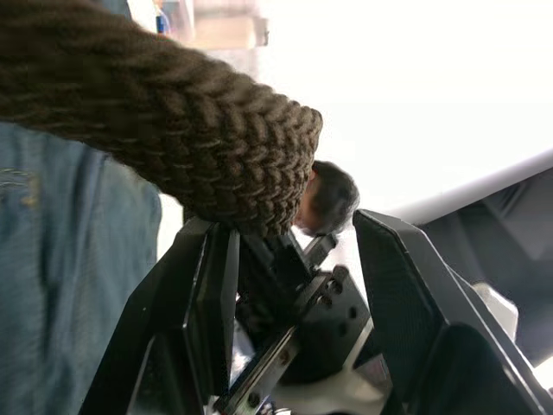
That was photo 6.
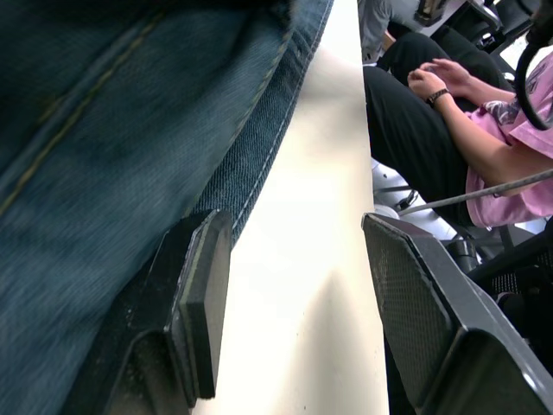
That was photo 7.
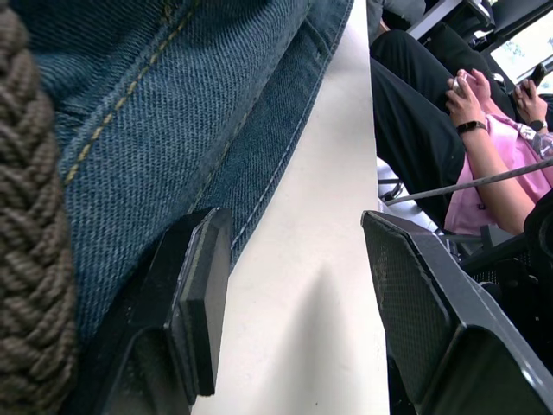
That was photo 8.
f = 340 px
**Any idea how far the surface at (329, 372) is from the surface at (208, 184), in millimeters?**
The surface at (329, 372) and the surface at (208, 184) sit about 71 millimeters from each other.

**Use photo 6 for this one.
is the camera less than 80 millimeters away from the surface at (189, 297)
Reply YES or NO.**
YES

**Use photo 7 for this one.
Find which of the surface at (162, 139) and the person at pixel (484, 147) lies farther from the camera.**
Comparing the surface at (162, 139) with the person at pixel (484, 147), the object at greater depth is the person at pixel (484, 147).

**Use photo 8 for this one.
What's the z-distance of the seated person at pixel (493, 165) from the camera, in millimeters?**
Measured from the camera, the seated person at pixel (493, 165) is 791 millimeters away.

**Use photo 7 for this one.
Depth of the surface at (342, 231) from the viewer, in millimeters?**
The camera is separated from the surface at (342, 231) by 134 millimeters.

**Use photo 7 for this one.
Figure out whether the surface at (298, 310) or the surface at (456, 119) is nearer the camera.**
Checking the surface at (456, 119) against the surface at (298, 310), the one with less depth is the surface at (298, 310).

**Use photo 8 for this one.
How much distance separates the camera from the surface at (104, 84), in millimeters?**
Seen from the camera, the surface at (104, 84) lies at a depth of 72 millimeters.

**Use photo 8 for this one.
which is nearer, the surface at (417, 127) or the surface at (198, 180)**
In the depth comparison of the surface at (417, 127) and the surface at (198, 180), the closer one is the surface at (198, 180).

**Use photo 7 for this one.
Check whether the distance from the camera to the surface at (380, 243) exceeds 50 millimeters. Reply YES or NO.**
YES

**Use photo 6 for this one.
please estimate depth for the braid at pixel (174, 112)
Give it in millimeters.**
From where the picture was taken, the braid at pixel (174, 112) is about 58 millimeters away.

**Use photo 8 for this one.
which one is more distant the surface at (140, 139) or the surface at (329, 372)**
Given the surface at (140, 139) and the surface at (329, 372), the farther one from the lens is the surface at (329, 372).

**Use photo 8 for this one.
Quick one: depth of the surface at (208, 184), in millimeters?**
From the lens, the surface at (208, 184) is about 102 millimeters away.

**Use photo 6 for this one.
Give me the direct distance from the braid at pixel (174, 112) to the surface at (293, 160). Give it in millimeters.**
The straight-line distance between the braid at pixel (174, 112) and the surface at (293, 160) is 30 millimeters.

